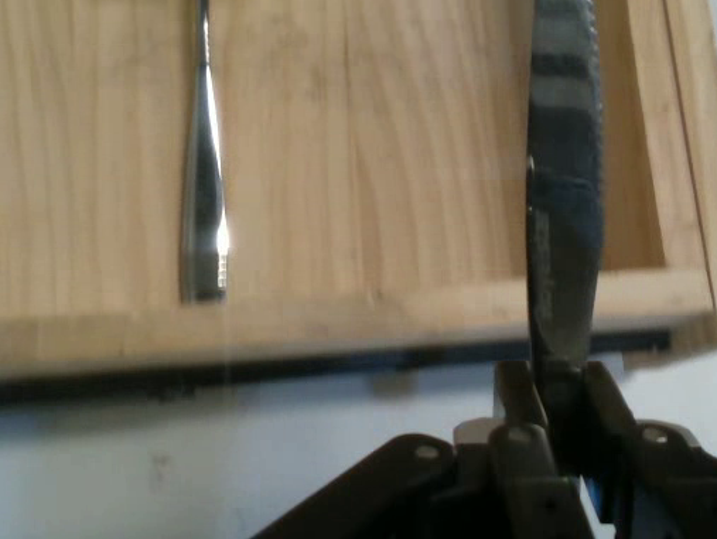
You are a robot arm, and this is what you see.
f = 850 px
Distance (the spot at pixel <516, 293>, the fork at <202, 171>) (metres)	0.169
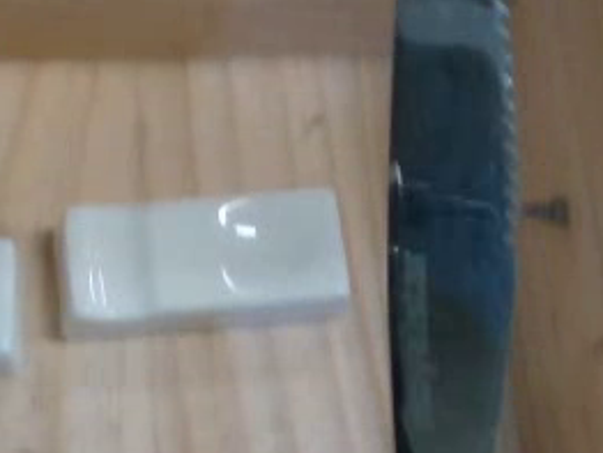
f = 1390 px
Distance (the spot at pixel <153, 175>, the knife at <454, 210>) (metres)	0.230
